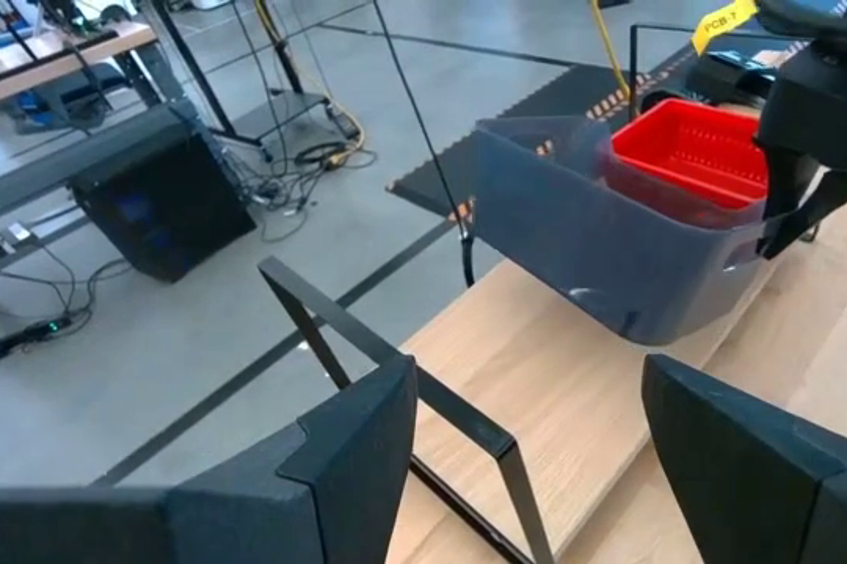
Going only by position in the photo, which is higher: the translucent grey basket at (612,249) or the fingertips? the translucent grey basket at (612,249)
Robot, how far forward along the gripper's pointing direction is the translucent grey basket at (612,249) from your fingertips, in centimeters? 21.2
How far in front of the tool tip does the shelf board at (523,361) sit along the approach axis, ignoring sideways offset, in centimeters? 25.5
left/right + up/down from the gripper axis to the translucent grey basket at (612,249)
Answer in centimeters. right 6.7; down 3.2
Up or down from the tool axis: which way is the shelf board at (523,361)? down
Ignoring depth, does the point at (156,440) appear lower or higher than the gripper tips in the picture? lower
